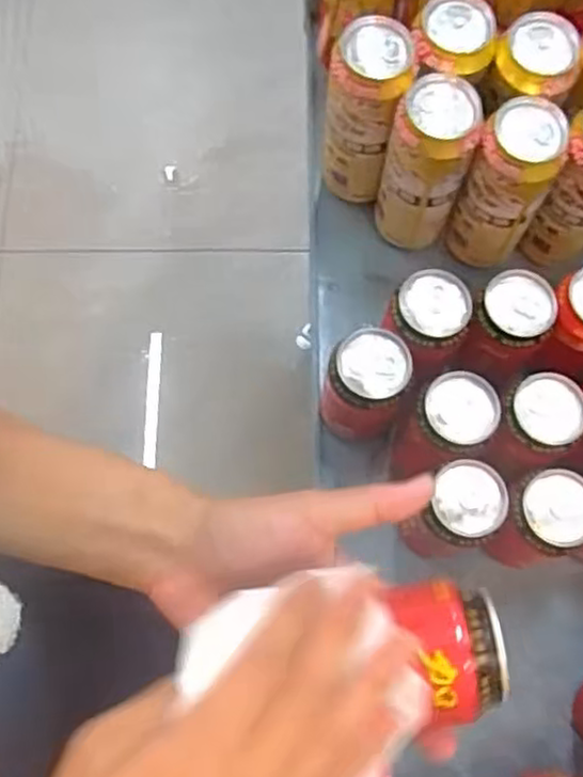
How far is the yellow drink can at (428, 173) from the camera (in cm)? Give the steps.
Endpoints: (451, 76), (405, 250)
Physical size ~ 14.7 cm
Size in pixels = sqrt((451 - 405)**2 + (250 - 76)**2) = 180 px
Focal length ~ 760 px
Distance from the camera = focal length * physical size / size in pixels = 760 * 14.7 / 180 = 62.1 cm
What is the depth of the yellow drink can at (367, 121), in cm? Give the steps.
Endpoints: (391, 18), (333, 196)
Physical size ~ 15.2 cm
Size in pixels = sqrt((391 - 333)**2 + (196 - 18)**2) = 187 px
Distance from the camera = focal length * physical size / size in pixels = 760 * 15.2 / 187 = 61.8 cm
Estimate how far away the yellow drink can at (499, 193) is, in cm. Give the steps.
Endpoints: (542, 98), (477, 268)
Physical size ~ 14.6 cm
Size in pixels = sqrt((542 - 477)**2 + (268 - 98)**2) = 182 px
Distance from the camera = focal length * physical size / size in pixels = 760 * 14.6 / 182 = 61.0 cm
